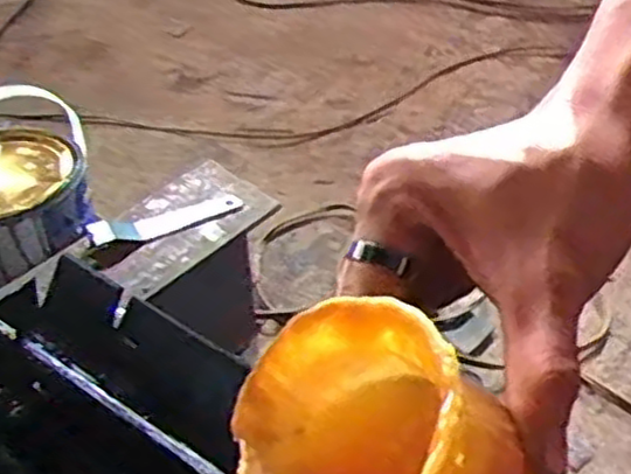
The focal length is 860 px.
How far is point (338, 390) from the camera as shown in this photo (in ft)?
0.767

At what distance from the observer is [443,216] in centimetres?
25.6

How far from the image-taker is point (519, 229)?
0.253 m

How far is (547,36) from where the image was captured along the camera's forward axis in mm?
1505

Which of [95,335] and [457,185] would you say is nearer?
[457,185]

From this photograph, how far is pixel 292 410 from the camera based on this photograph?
226mm

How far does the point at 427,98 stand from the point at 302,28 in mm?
301

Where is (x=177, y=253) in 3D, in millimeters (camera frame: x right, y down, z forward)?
(-114, 14, 705)

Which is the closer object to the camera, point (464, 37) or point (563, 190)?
point (563, 190)

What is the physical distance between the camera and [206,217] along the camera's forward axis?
0.747m

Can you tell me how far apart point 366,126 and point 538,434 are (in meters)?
1.035

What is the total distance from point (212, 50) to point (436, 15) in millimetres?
427

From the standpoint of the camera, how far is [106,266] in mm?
685

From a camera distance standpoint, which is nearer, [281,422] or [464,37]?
[281,422]

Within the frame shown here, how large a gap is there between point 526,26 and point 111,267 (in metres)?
1.080

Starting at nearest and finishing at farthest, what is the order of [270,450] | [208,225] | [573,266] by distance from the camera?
[270,450] < [573,266] < [208,225]

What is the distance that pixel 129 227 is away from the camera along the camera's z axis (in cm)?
72.0

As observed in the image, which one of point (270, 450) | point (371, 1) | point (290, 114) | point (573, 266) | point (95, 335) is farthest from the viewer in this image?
point (371, 1)

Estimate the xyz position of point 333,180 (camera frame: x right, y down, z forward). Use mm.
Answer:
(24, -76, 1147)

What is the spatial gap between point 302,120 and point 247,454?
107.6 centimetres

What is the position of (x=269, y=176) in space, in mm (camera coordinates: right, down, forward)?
(-62, -81, 1149)

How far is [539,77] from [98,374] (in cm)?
110.0

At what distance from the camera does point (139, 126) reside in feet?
4.044
